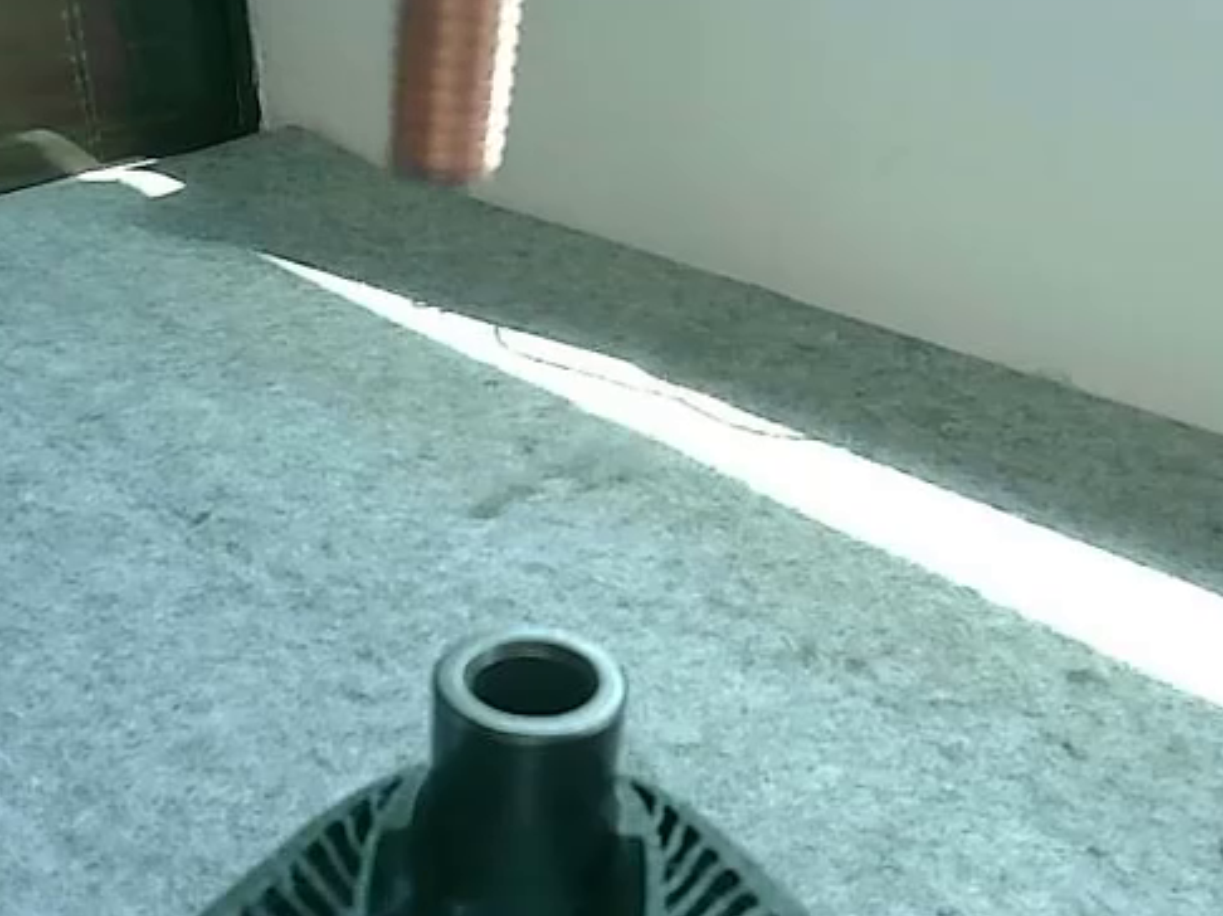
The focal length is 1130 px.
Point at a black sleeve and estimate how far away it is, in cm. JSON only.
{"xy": [527, 809], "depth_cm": 11.0}
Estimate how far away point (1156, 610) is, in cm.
35.0
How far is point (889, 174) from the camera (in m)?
0.488
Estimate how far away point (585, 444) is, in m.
0.425
